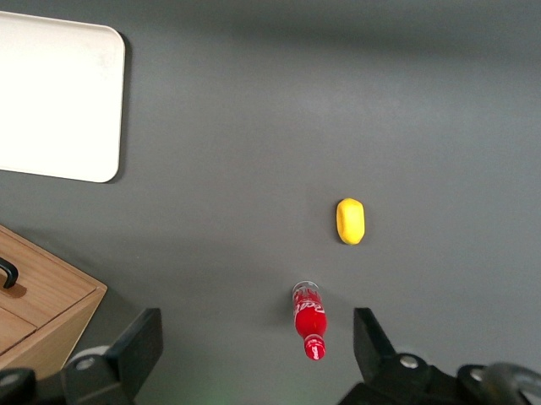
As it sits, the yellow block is 46 mm tall.
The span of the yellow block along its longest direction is 80 mm.
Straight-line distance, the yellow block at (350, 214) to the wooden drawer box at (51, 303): 504 mm.
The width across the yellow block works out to 44 mm.
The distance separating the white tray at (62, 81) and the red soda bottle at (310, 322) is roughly 585 mm.
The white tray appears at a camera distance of 564 mm.
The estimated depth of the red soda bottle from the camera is 488 mm.
